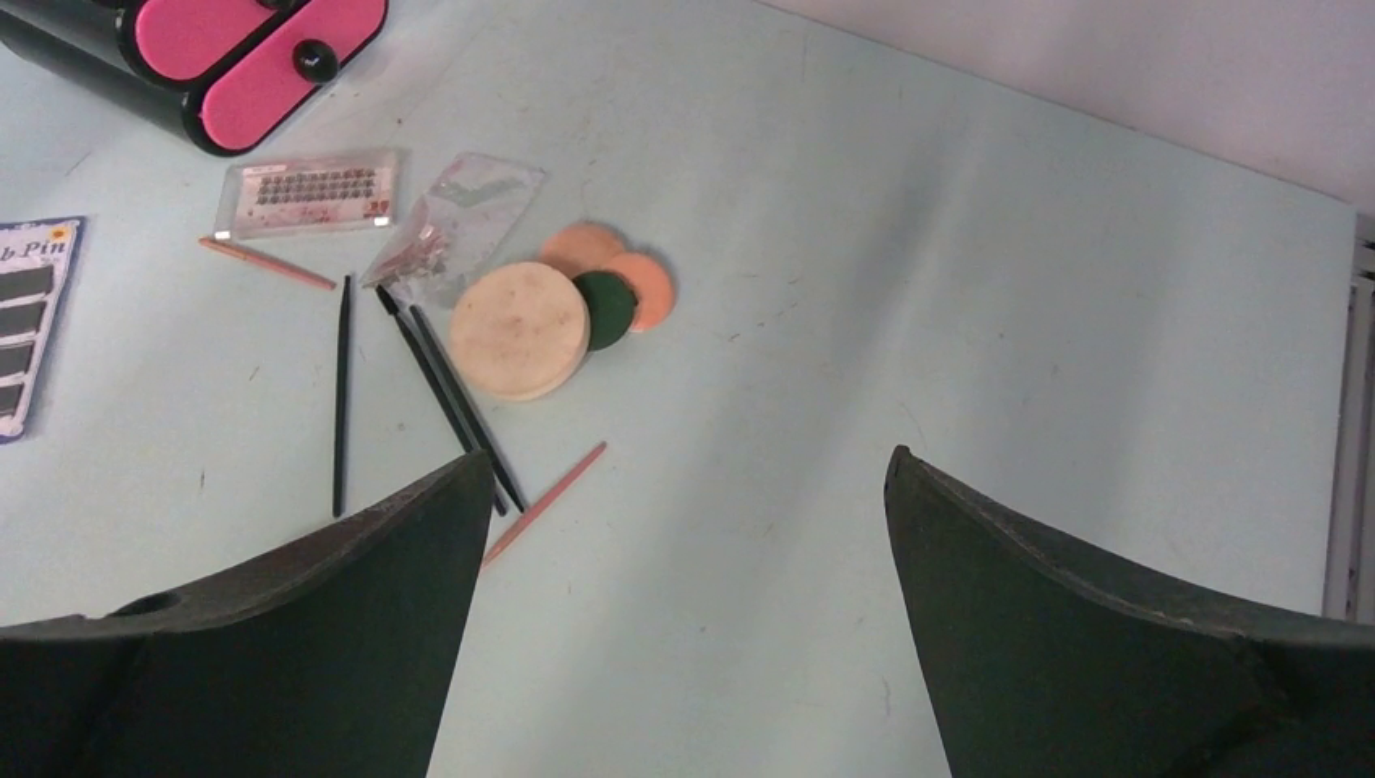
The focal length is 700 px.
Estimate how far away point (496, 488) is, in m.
0.408
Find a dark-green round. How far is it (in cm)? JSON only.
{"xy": [608, 295], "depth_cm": 44.0}
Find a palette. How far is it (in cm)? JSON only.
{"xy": [41, 243], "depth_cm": 47.1}
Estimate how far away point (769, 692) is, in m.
0.364
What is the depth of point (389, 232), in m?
0.482
